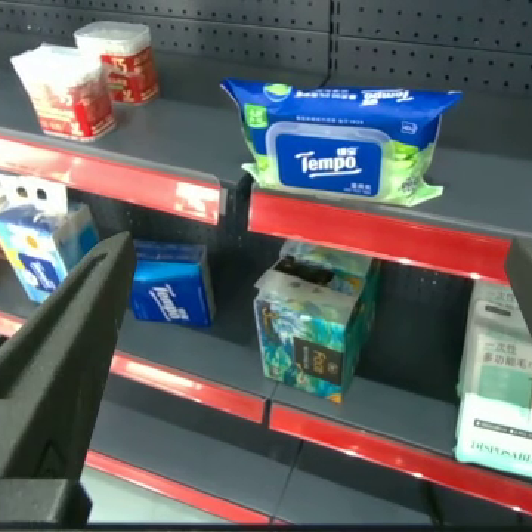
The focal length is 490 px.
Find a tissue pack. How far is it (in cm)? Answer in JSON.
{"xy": [172, 290], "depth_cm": 77.9}
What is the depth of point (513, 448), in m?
0.656
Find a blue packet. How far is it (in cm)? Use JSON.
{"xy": [339, 139], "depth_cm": 41.7}
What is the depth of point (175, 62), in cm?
70.9
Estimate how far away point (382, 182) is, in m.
0.438
